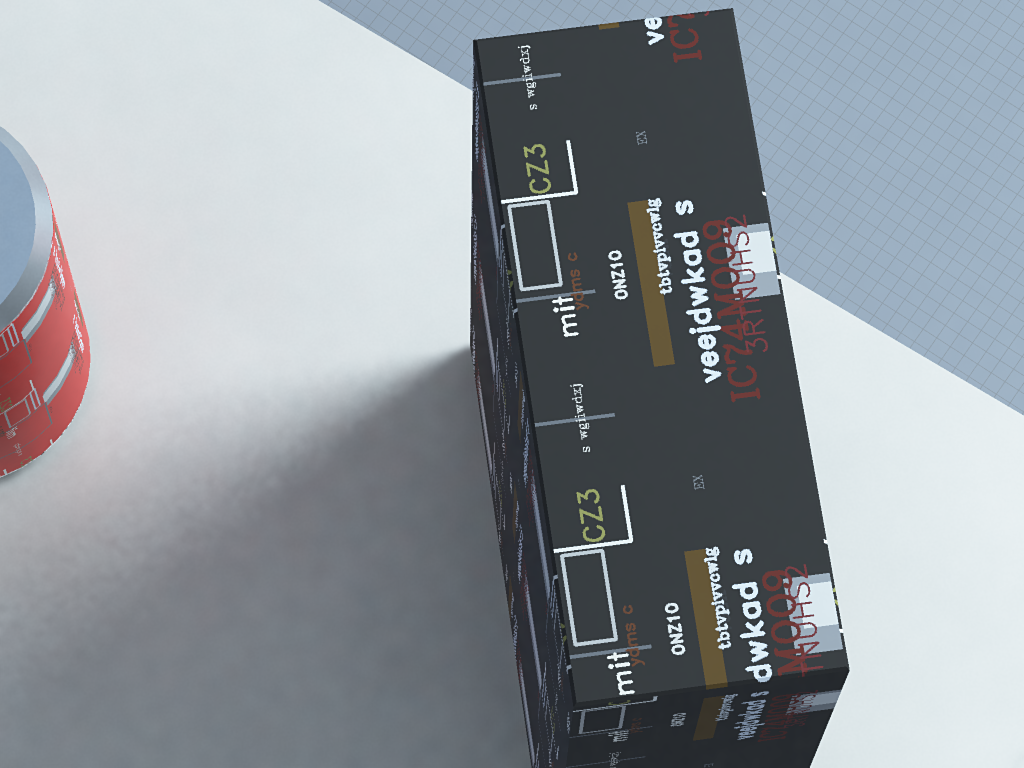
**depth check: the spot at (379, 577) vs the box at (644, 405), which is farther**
the spot at (379, 577)

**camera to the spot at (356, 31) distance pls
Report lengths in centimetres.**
107.1 centimetres

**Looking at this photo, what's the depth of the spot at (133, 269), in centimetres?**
104.5 centimetres

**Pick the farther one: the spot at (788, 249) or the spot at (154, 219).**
the spot at (788, 249)

